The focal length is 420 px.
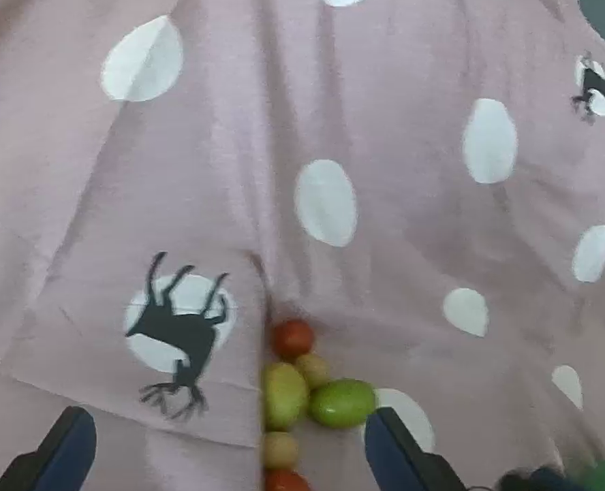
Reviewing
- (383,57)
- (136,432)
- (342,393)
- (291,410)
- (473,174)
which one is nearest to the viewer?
(136,432)

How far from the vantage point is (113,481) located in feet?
0.550

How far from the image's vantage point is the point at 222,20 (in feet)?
0.888

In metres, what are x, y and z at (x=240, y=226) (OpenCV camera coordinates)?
(-0.042, -0.013, 0.284)

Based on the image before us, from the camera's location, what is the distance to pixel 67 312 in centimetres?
22.6

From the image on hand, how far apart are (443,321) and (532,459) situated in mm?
151

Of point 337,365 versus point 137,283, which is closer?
point 137,283

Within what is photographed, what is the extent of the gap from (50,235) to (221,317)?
12.4 cm

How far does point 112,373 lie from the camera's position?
0.212 meters

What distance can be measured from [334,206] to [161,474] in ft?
0.768

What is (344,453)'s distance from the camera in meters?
0.244

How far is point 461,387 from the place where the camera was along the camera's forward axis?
33.5cm

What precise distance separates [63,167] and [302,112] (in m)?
0.177

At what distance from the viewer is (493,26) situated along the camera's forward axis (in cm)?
30.6

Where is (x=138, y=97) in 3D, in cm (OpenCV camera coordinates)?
(-10.6, -10.4, 25.6)

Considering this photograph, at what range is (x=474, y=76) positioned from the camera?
1.031 ft

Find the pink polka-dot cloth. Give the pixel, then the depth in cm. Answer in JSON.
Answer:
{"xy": [208, 145], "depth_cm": 28.2}

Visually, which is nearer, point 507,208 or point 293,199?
point 293,199
